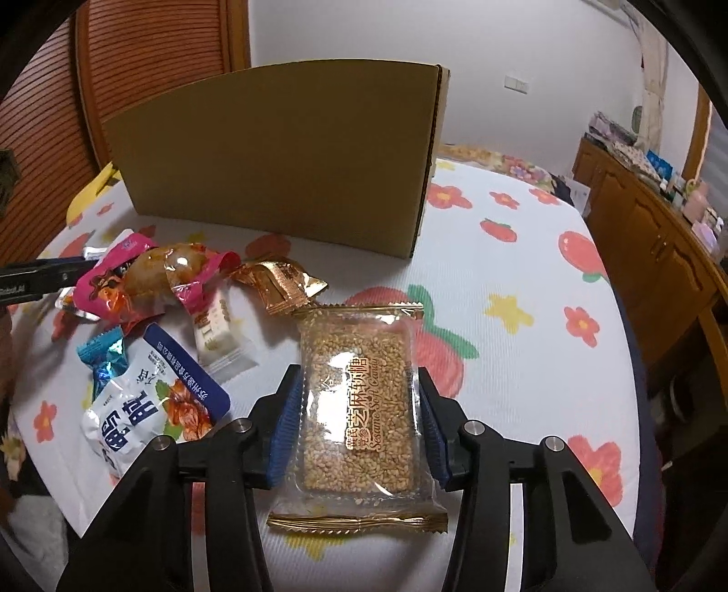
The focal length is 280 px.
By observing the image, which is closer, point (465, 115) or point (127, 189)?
point (127, 189)

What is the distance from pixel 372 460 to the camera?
3.31 inches

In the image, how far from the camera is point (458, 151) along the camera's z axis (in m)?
1.05

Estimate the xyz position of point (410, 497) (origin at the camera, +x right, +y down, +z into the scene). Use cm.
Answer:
(1.8, 6.4, 7.5)

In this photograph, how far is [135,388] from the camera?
102 millimetres

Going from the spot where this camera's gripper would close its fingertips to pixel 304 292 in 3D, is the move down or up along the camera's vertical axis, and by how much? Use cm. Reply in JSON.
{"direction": "up", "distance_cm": 4.1}

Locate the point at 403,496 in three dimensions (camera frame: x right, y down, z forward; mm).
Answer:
(15, 64, 75)

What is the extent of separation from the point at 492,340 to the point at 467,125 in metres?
2.06

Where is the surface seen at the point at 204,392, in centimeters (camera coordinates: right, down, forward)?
(-6.7, 4.0, 10.5)

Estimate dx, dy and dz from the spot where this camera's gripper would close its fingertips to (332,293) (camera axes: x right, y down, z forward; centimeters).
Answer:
(-1.5, -4.1, 3.2)

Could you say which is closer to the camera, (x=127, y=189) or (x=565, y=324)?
(x=565, y=324)

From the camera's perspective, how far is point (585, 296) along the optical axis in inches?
6.49

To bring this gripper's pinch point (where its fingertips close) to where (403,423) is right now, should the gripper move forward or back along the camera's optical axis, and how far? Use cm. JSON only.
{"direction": "back", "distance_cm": 3.7}

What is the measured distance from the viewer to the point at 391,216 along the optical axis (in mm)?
159

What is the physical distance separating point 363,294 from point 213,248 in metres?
0.12

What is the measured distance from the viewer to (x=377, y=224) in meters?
0.17

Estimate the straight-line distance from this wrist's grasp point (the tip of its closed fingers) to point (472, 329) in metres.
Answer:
0.07

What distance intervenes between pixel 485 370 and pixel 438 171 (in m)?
0.24

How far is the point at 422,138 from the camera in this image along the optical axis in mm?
118

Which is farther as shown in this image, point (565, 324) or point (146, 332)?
point (565, 324)

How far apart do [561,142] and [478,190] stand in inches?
80.51

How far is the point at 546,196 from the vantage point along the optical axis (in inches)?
10.79

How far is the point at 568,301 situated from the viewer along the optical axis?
0.527 ft

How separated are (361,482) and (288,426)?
0.03 metres

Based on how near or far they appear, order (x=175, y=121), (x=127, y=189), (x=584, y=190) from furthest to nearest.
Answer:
(x=584, y=190)
(x=127, y=189)
(x=175, y=121)

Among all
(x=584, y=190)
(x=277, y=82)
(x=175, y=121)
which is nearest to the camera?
(x=277, y=82)

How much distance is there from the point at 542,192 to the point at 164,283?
1.305ft
